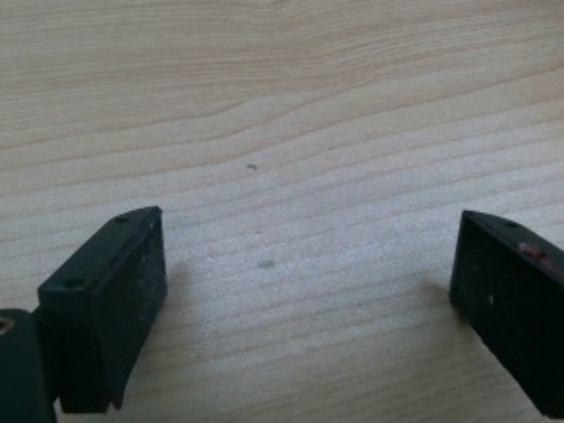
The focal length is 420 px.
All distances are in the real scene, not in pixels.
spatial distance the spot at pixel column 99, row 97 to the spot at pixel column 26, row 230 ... 49 mm.
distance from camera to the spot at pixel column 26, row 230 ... 110 mm.
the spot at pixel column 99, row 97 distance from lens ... 134 mm.
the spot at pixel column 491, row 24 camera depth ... 157 mm.
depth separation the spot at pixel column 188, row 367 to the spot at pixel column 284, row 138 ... 33 mm.
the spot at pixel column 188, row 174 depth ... 120 mm.
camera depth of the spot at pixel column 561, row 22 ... 159 mm.
